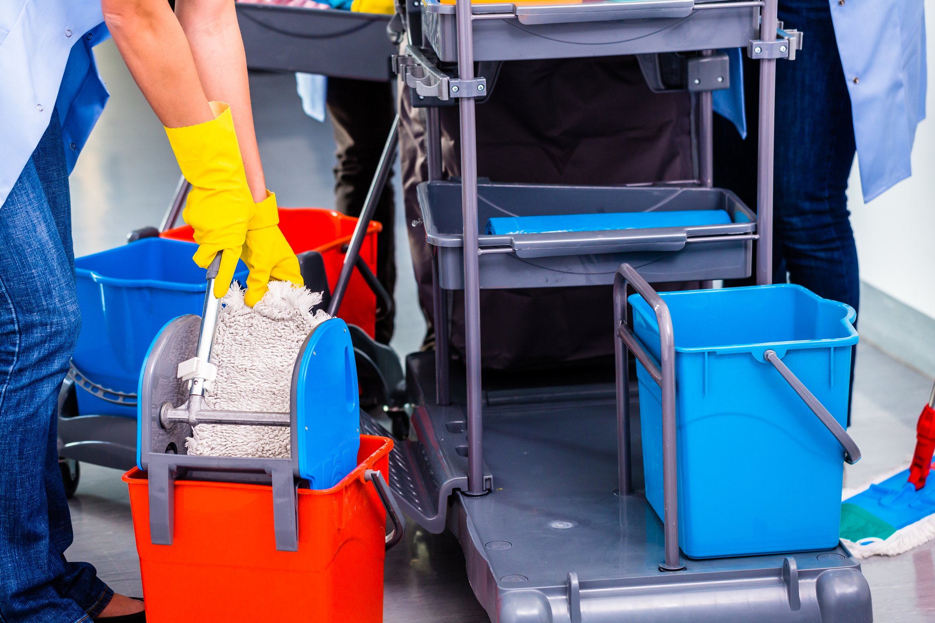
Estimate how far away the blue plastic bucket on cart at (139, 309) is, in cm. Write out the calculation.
Edge pixels: (133, 242), (133, 418)
Physical span ~ 24.4 cm
Span in pixels = 418 - 242 = 176 px
Focal length ~ 2640 px
Distance = focal length * physical span / span in pixels = 2640 * 24.4 / 176 = 366.0 cm
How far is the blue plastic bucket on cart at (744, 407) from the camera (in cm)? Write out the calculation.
Edge pixels: (742, 287), (742, 555)
Physical span ~ 32.6 cm
Span in pixels = 555 - 287 = 268 px
Distance = focal length * physical span / span in pixels = 2640 * 32.6 / 268 = 321.1 cm
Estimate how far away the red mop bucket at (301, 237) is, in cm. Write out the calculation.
Edge pixels: (159, 233), (374, 335)
Physical span ~ 36.4 cm
Span in pixels = sqrt((374 - 159)**2 + (335 - 233)**2) = 238 px
Distance = focal length * physical span / span in pixels = 2640 * 36.4 / 238 = 403.8 cm
